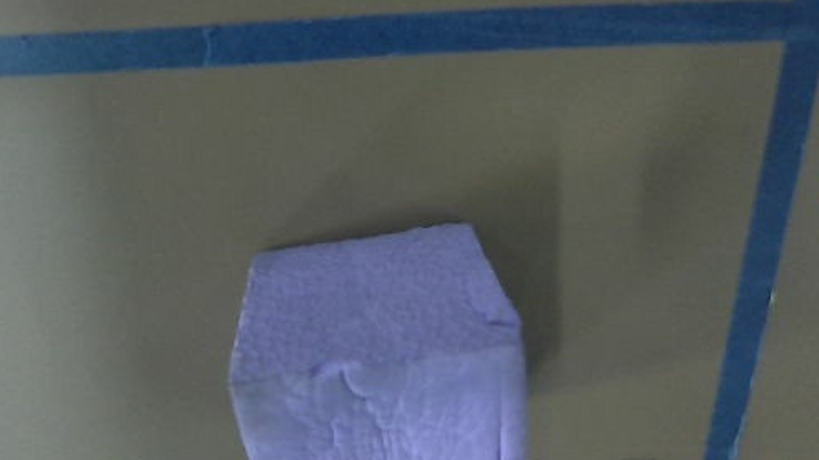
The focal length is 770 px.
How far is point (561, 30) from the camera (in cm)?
18.2
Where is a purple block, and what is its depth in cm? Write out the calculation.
Position in the image: (387, 412)
Endpoints: (237, 425), (526, 397)
Apparent size = sqrt((526 - 237)^2 + (425 - 397)^2) = 290 px
Actual size ≈ 5.8 cm
Depth = focal length * actual size / apparent size = 770 * 5.8 / 290 = 15.4 cm
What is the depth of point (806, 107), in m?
0.188
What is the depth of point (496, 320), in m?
0.157
